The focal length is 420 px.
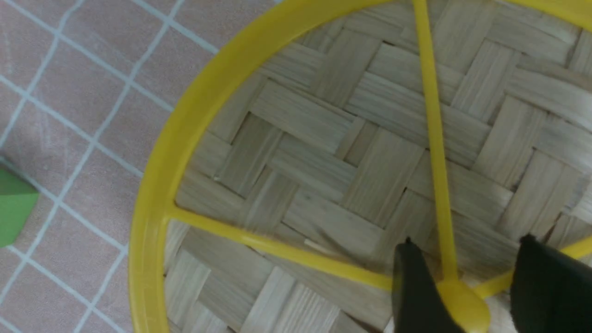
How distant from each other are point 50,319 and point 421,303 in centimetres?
25.0

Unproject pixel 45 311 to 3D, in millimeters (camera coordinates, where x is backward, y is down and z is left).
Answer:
(-253, 82, 156)

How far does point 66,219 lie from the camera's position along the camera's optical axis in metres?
0.251

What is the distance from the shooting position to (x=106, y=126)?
25.0 cm

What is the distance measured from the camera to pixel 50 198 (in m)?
0.252

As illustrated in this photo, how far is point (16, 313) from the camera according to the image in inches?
10.03

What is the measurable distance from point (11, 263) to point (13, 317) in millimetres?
33

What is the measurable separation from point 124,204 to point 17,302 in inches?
3.61

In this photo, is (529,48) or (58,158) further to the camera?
(58,158)

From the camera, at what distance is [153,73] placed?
24.7 centimetres

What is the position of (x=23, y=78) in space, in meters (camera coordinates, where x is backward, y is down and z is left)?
(-0.255, -0.058, 0.170)

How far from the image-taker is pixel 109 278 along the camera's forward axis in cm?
24.9

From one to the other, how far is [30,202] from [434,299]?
0.248m

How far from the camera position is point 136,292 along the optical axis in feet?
0.550

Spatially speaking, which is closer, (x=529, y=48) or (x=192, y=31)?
(x=529, y=48)

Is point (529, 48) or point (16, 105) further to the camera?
point (16, 105)

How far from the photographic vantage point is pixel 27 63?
0.837 feet

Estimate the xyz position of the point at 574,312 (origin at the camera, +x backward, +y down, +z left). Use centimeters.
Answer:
(-8.2, 2.7, -5.3)

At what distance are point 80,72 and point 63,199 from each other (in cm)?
7.6

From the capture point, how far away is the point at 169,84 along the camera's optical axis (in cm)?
24.6

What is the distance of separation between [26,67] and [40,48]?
15 mm
